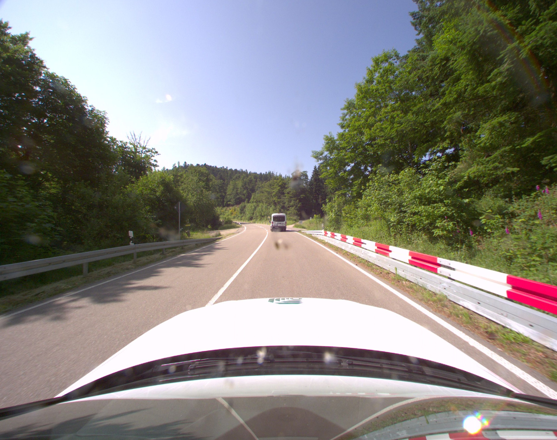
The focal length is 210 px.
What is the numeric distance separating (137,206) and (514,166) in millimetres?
17945

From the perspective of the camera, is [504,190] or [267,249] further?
[267,249]

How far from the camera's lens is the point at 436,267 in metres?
4.13

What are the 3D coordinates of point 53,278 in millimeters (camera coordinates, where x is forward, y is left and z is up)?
(6931, 7625, -1966)

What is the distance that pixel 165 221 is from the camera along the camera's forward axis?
23.9 metres

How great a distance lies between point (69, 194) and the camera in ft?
59.0

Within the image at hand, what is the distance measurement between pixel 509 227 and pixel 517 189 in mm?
1685

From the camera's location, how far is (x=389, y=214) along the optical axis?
1041cm

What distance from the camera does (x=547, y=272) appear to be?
12.6ft

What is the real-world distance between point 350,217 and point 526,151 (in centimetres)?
1057

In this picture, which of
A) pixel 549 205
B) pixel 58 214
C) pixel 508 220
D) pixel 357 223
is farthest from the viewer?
pixel 357 223

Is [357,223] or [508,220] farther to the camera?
[357,223]

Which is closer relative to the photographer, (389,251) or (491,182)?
(389,251)

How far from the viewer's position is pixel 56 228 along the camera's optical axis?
23.1 ft

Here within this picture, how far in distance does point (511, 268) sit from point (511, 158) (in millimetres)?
4346

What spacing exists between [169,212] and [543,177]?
94.3 ft

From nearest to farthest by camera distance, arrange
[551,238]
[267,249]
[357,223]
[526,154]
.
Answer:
[551,238] < [526,154] < [267,249] < [357,223]

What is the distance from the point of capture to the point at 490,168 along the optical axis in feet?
24.0

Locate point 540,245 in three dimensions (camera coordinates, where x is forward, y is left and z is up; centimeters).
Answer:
(430, -532, -54)

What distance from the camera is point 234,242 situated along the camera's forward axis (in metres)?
15.3

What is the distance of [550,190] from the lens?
5.51 metres

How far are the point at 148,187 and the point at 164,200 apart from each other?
92.2 inches

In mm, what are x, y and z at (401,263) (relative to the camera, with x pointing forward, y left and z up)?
(6433, -3673, -1348)
